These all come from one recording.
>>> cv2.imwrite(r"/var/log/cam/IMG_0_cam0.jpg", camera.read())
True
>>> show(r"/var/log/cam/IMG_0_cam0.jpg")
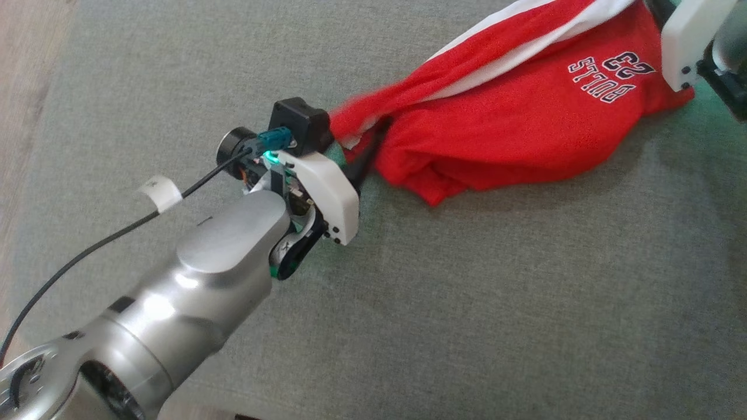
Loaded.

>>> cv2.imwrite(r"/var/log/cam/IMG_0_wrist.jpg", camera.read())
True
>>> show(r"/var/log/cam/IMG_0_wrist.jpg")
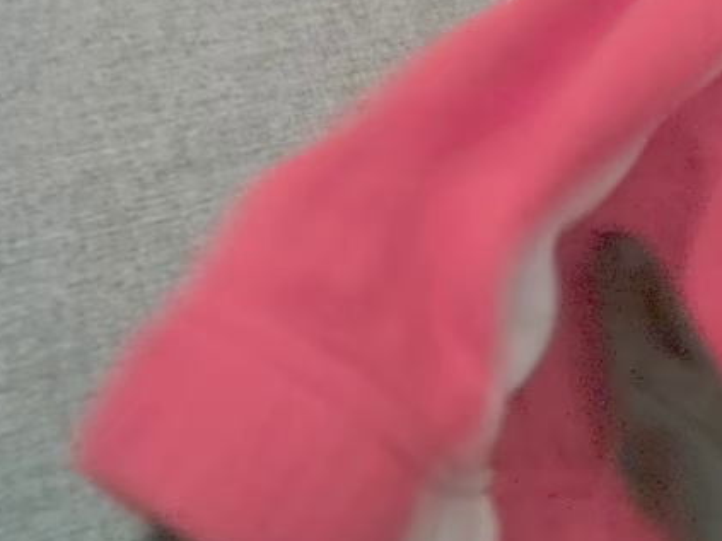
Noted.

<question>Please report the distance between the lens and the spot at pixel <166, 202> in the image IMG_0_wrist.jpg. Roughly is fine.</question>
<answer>~0.14 m.</answer>
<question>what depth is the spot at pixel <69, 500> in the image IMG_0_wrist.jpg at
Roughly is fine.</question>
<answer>~0.12 m.</answer>
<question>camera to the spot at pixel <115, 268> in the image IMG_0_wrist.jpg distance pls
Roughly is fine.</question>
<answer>~0.13 m.</answer>
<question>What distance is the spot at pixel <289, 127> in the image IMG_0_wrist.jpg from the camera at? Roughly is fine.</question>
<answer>~0.14 m.</answer>
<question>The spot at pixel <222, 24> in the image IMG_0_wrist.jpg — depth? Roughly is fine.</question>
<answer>~0.16 m.</answer>
